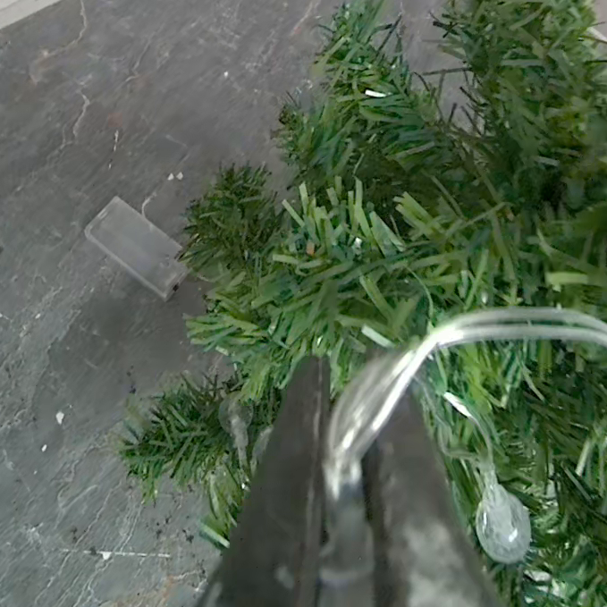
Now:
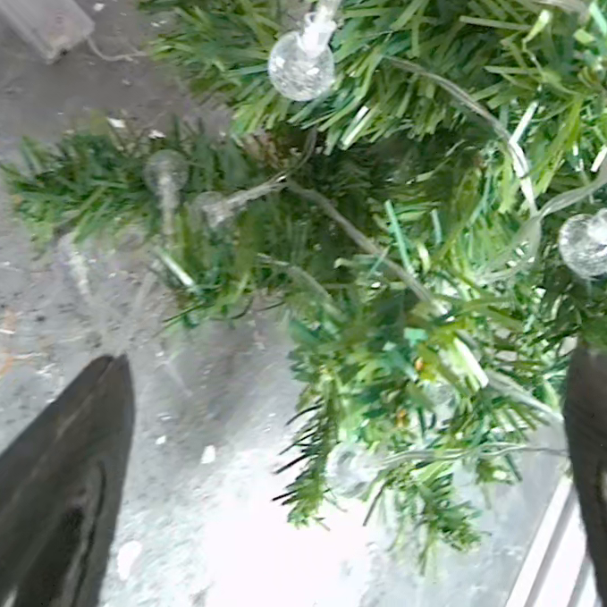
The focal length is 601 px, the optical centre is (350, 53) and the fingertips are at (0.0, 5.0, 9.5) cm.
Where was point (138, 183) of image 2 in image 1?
[215, 427]
